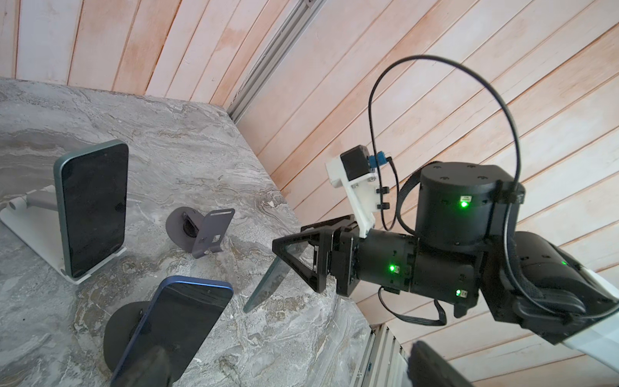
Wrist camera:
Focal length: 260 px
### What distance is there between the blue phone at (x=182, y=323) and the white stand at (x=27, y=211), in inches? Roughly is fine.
9

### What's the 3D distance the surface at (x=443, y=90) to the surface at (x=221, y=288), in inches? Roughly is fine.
24

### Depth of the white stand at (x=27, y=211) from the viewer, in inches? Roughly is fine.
11

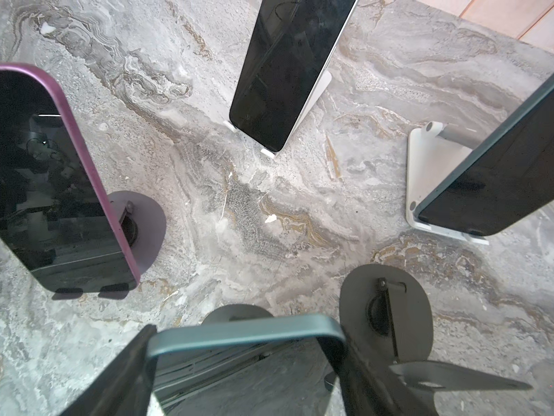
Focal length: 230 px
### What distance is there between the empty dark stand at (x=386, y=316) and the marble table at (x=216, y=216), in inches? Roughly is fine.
7

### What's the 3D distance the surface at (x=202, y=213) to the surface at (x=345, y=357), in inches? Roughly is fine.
7

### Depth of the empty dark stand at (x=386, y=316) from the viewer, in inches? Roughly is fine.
9

